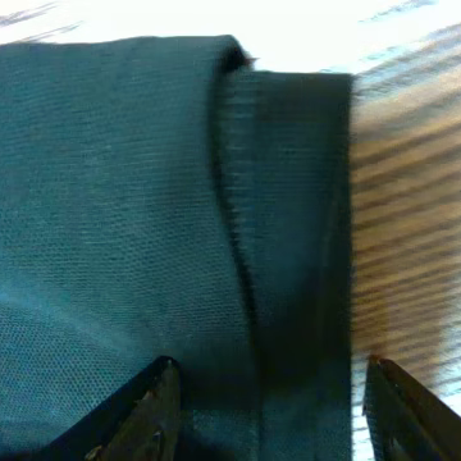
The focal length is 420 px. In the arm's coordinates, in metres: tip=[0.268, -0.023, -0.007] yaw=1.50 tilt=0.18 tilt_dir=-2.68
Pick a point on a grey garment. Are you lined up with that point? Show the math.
Grey garment: pixel (58, 268)
Going straight down, the gripper lands at: (270, 381)
Gap right in the picture ~ -0.042 m
Gap up in the picture ~ 0.029 m
Picture right, in the arm's axes = (cos(yaw), sin(yaw)) = (cos(1.50), sin(1.50)) = (0.071, 0.997)
Picture up, in the arm's axes = (-sin(yaw), cos(yaw)) = (-0.997, 0.071)
Move = gap right * picture right + gap up * picture up = -0.042 * (0.071, 0.997) + 0.029 * (-0.997, 0.071) = (-0.032, -0.040) m
Goal = tip + move = (0.268, -0.023) + (-0.032, -0.040) = (0.236, -0.063) m
Distance to move = sqrt((-0.032)**2 + (-0.040)**2) = 0.051 m
Lined up (within 0.02 m)? 0.051 >= 0.02, so no
